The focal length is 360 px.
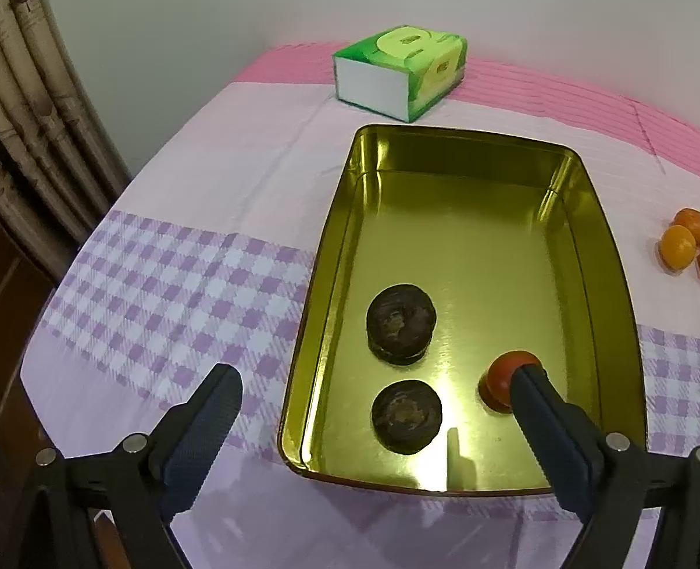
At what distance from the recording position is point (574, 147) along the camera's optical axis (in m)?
0.297

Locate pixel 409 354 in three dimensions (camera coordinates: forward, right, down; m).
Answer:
(0.190, 0.032, 0.038)

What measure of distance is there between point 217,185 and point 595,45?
0.513 m

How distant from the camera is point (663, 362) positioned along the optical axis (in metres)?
0.175

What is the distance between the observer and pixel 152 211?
0.293 metres

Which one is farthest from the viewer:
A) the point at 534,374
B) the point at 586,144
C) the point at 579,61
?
the point at 579,61

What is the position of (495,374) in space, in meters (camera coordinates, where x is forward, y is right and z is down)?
(0.172, 0.075, 0.048)

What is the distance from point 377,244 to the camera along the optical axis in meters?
0.246

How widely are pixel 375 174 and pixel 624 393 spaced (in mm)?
238

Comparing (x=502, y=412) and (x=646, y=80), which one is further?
(x=646, y=80)

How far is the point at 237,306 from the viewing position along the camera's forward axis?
0.231m

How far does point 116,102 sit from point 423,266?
0.924 m

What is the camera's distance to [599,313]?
0.187 m

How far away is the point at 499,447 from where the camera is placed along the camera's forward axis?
16.8 cm

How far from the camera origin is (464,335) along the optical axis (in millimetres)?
206

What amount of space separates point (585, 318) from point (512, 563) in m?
0.160

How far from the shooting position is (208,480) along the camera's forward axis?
172 mm

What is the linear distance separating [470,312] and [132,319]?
0.786ft

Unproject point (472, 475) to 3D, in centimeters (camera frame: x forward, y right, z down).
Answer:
(16.2, 6.3, 10.2)

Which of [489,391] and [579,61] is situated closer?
[489,391]

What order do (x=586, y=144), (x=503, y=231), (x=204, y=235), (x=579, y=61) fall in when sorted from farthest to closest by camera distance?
(x=579, y=61)
(x=586, y=144)
(x=204, y=235)
(x=503, y=231)

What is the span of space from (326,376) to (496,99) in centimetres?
35.6

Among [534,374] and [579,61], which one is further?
[579,61]
